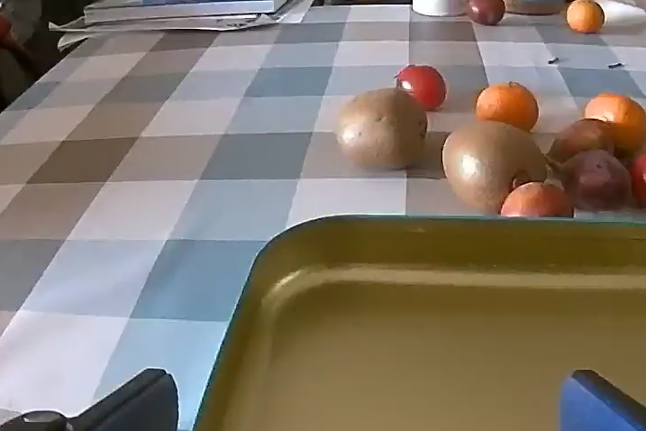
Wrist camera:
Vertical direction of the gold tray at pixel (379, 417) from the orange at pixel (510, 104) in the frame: down
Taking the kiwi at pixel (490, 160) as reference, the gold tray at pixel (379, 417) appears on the left side in the photo.
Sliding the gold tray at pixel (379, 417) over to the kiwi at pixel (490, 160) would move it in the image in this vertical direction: up.
